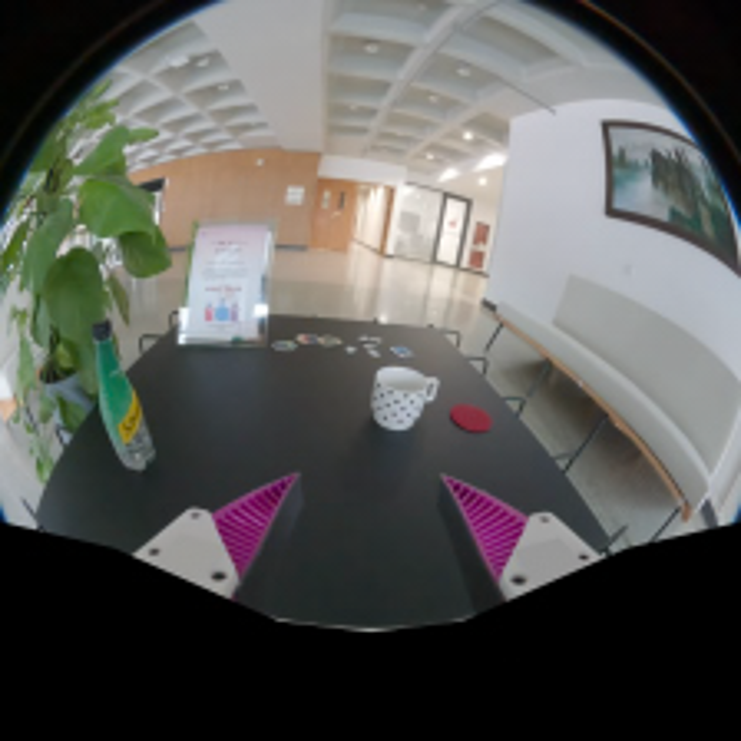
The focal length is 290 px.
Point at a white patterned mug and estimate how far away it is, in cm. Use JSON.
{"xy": [401, 398], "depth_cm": 44.8}
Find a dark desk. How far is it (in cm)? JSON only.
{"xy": [315, 481], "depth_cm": 35.9}
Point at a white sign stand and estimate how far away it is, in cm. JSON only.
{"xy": [226, 282], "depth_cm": 64.0}
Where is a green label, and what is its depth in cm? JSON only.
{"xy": [127, 415], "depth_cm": 25.2}
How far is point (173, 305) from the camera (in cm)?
233.3
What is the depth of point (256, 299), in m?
0.67
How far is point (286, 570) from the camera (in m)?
0.23
